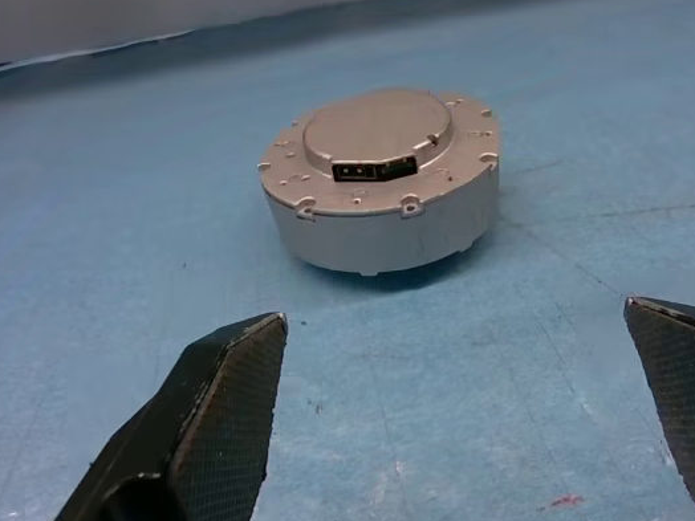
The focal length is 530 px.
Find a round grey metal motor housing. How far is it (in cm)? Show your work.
Pixel: (378, 182)
Endpoints: (272, 212), (497, 152)
Size in the image = √((497 - 272)² + (212 - 152)²) = 233 px
True size ≈ 8.8 cm
Distance from the camera = focal length · true size / size in the image = 530 · 8.8 / 233 = 20.0 cm
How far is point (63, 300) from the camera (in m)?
0.22
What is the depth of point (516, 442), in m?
0.15
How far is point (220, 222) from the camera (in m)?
0.25
